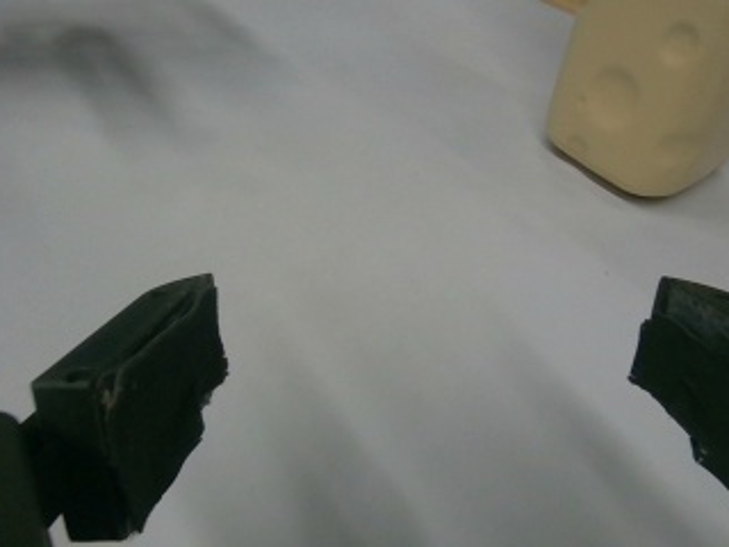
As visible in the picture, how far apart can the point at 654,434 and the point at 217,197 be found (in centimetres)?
21.1

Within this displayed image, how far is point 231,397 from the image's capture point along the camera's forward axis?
17.3cm

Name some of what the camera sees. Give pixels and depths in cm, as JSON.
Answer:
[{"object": "cup", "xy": [670, 92], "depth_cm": 20.5}]

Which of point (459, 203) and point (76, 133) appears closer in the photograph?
point (459, 203)

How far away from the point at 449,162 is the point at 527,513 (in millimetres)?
180

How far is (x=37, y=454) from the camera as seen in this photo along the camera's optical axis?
0.063 metres

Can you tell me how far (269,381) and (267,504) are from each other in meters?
0.042

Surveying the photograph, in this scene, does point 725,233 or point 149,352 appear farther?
point 725,233

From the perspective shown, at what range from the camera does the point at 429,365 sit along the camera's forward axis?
7.21 inches

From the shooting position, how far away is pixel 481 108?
310 millimetres

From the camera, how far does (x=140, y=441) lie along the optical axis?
66 millimetres

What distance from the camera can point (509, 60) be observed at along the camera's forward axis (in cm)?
35.5

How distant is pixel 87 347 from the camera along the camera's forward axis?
0.068 m

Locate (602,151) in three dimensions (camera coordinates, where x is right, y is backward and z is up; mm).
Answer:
(120, -244, 61)

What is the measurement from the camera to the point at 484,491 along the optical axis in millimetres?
153

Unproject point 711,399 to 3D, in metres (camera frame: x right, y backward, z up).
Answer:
(0.053, -0.073, -0.019)

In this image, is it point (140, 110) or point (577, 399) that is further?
point (140, 110)

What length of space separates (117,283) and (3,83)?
0.207 meters
